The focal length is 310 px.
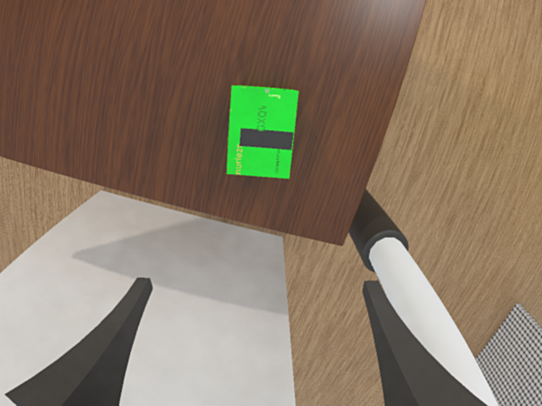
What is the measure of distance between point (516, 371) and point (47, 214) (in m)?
2.77

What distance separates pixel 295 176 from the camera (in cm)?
48.3

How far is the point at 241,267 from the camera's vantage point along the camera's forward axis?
3.232 feet

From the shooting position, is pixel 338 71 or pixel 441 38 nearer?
pixel 338 71

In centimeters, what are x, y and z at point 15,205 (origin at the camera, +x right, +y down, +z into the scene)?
(-131.8, 1.5, 121.2)

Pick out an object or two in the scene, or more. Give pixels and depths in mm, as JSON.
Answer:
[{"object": "box", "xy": [261, 131], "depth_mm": 360}]

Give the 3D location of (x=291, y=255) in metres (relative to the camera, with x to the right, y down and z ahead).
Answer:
(0.088, 0.221, 1.297)

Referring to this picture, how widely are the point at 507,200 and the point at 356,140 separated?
4.171 ft

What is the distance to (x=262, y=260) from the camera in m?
1.06

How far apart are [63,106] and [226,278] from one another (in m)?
0.66

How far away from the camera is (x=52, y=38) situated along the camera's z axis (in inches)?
15.19

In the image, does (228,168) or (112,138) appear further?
(112,138)

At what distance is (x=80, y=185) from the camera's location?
1176mm

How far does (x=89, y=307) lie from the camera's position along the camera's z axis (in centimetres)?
63.1

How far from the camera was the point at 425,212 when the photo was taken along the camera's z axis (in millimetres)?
1225

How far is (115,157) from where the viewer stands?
1.541ft

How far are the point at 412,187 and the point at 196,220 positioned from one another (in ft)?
2.91
